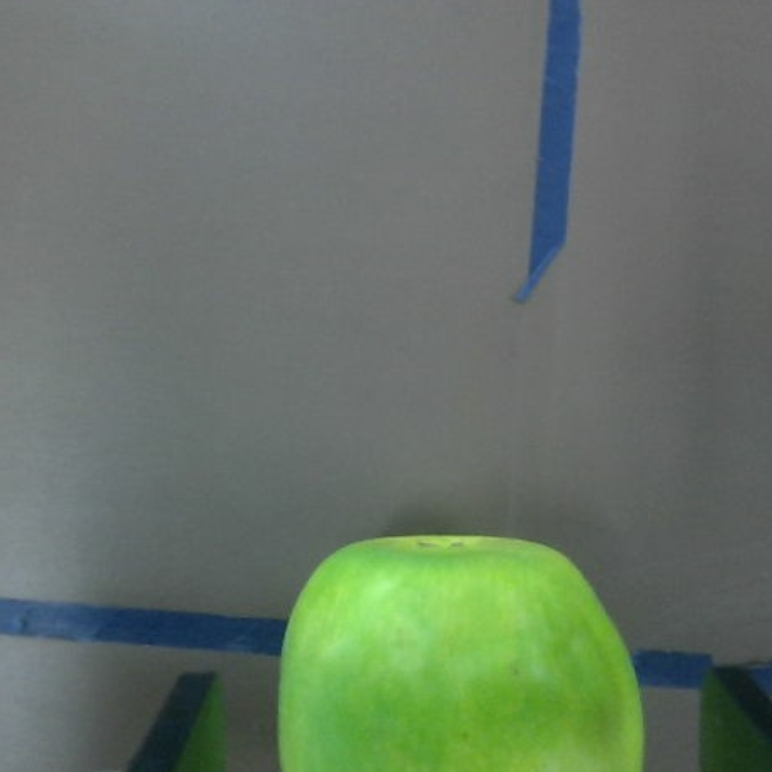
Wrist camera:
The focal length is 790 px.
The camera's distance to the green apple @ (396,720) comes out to 0.178 meters.
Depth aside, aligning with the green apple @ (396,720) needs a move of 0.012 meters left and 0.016 meters down.
